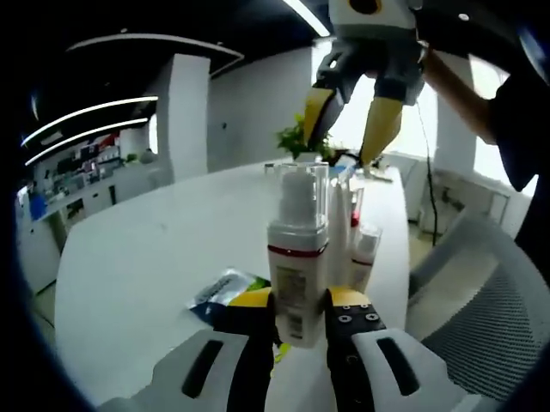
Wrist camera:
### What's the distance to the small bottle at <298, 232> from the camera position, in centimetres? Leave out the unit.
7.9

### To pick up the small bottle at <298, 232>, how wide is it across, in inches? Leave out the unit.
1.1

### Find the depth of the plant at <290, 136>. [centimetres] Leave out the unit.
105.0

